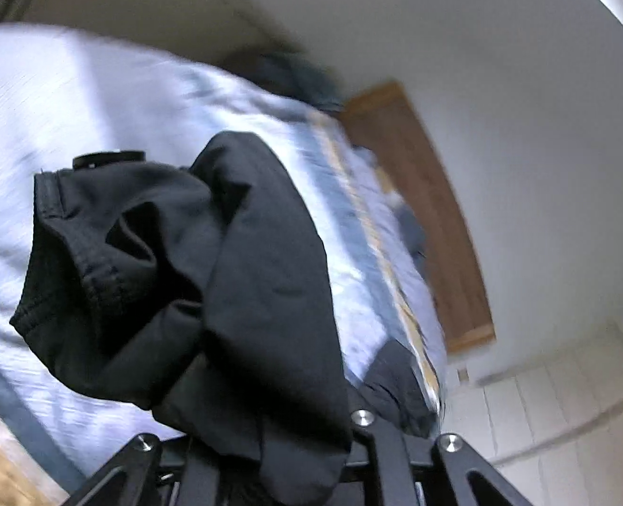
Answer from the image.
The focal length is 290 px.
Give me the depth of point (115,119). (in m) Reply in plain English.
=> The range from the camera to point (115,119) is 0.217 metres.
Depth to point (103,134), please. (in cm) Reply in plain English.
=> The range from the camera to point (103,134) is 19.9 centimetres.
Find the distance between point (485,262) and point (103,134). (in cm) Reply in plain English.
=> The segment joining point (485,262) and point (103,134) has a length of 195.4 centimetres.
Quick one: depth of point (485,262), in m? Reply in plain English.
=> From the viewpoint of this photo, point (485,262) is 1.645 metres away.
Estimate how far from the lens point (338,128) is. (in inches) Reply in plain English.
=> The estimated depth of point (338,128) from the camera is 52.4 inches.
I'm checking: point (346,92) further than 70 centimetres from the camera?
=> yes
